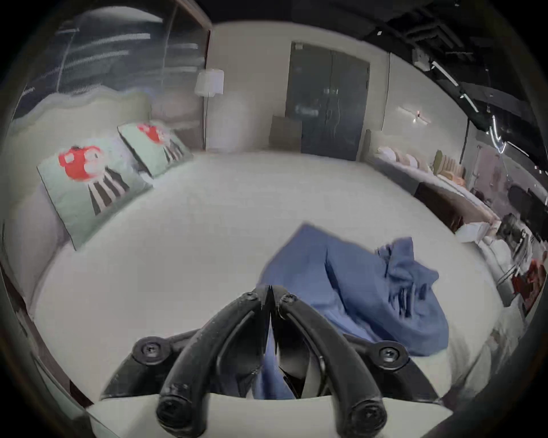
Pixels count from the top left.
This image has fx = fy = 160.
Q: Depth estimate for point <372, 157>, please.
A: Roughly 95.1 in.
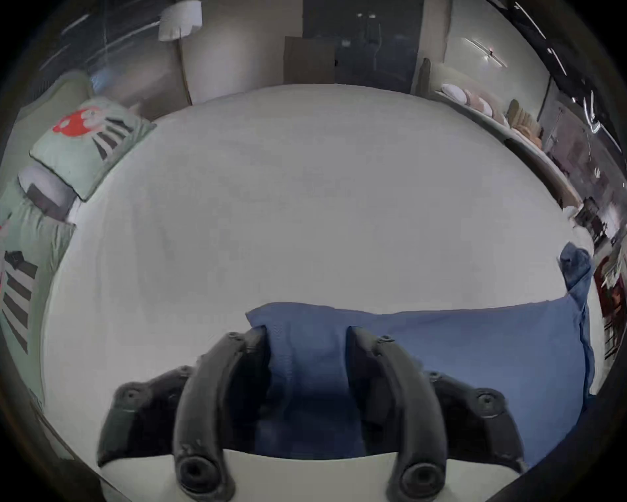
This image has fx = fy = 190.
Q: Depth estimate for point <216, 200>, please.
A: Roughly 7.1 in.
